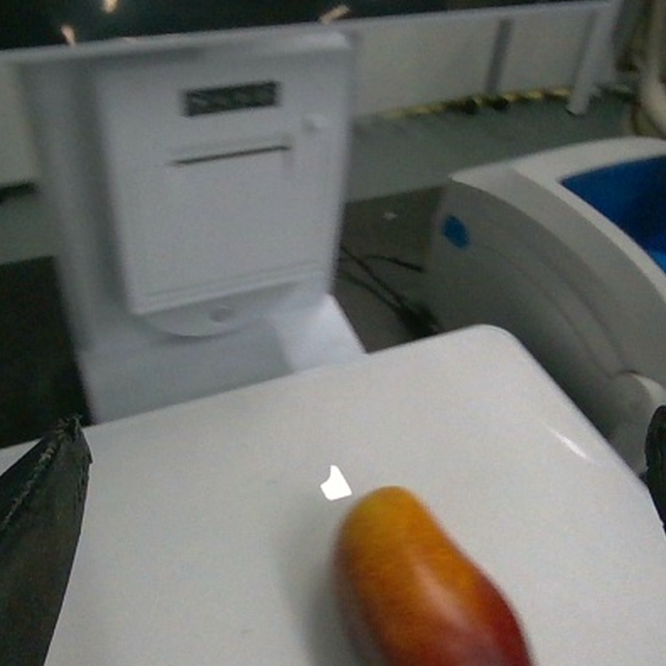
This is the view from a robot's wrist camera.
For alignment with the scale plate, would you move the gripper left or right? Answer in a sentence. Horizontally, the scale plate is offset from the gripper to the left.
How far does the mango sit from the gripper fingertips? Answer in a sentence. The mango is located 18.1 cm from the end effector's fingertips.
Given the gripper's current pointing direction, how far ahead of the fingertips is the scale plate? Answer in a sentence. Moving straight along its axis, the tool tip reaches the level of the scale plate after 13.7 cm.
